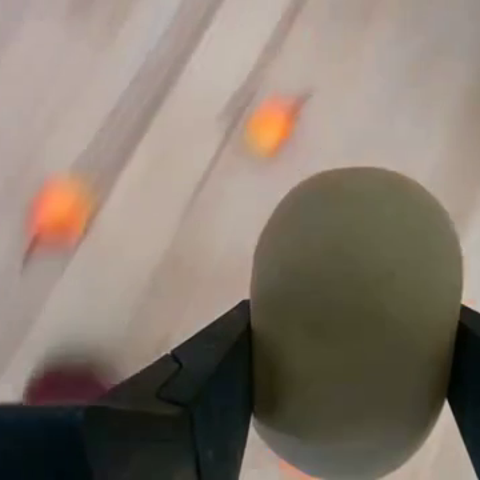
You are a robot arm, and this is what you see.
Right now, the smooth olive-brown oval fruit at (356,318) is 2.6 cm from the gripper tips.
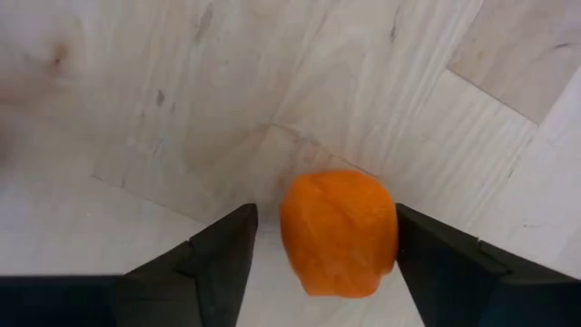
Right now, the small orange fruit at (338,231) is 2.3 cm from the gripper tips.
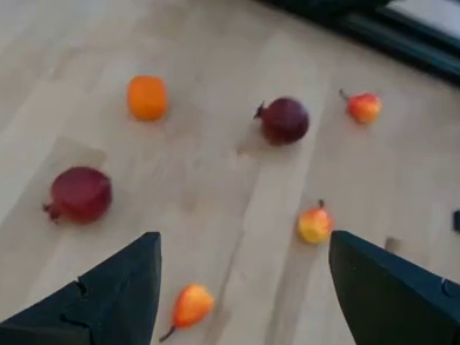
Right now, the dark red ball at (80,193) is 21.4 cm from the gripper tips.
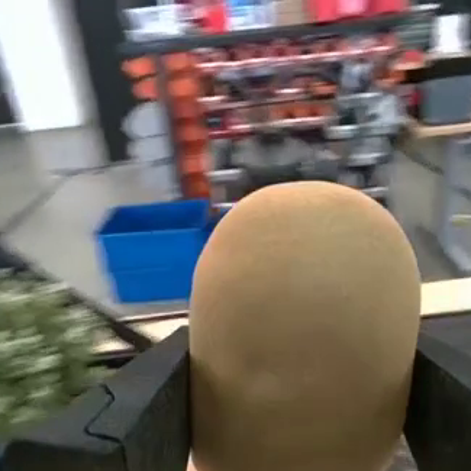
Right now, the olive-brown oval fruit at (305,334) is 2.9 cm from the gripper tips.
